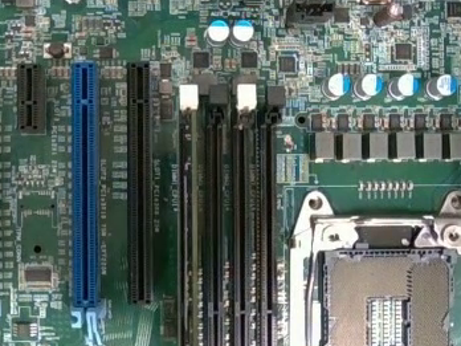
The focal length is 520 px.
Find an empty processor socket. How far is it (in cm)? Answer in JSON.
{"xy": [384, 314], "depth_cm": 20.2}
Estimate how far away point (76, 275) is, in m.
0.19
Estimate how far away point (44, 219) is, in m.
0.20
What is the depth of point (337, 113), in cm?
20.4
